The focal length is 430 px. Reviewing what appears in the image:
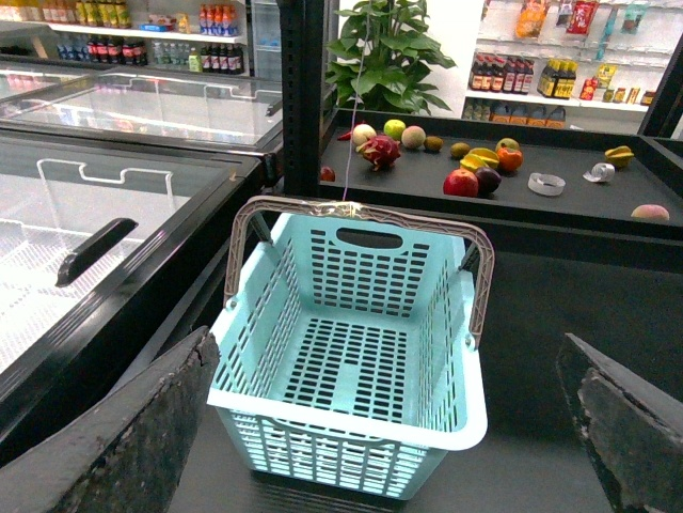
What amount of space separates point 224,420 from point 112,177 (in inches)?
29.49

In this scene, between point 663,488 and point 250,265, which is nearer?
point 663,488

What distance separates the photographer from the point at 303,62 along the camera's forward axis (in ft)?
2.81

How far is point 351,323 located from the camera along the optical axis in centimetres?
76.2

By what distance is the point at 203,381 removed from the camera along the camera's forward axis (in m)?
0.10

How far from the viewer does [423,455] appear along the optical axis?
1.314 ft

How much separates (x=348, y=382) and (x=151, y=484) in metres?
0.60

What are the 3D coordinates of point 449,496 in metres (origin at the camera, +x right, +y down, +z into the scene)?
(0.131, 0.283, 0.510)

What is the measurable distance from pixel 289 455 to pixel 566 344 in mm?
431

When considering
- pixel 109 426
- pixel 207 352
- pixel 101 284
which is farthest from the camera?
pixel 101 284

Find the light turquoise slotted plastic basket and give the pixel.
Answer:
(343, 412)

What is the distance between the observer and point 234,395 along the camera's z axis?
0.39m

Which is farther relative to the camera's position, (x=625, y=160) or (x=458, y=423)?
(x=625, y=160)

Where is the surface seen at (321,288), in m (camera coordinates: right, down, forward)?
(-0.034, 0.046, 0.762)

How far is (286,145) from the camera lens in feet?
3.12

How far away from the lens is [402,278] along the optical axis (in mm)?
729

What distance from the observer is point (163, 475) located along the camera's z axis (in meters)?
0.08

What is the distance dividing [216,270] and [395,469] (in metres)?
0.47
